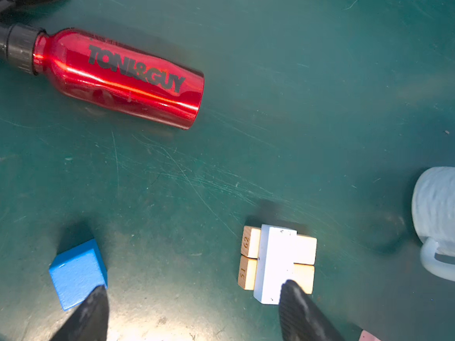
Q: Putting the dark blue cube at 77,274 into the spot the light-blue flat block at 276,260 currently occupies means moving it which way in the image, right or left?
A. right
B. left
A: A. right
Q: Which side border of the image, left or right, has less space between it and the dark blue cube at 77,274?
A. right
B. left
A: B. left
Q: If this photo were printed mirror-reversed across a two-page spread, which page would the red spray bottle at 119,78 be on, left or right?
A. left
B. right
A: B. right
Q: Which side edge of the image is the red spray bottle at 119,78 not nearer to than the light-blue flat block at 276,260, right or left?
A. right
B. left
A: A. right
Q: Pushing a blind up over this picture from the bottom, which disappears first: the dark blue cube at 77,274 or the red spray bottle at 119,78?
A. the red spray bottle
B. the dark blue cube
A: B. the dark blue cube
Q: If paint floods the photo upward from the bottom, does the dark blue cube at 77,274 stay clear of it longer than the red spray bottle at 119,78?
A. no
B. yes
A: A. no
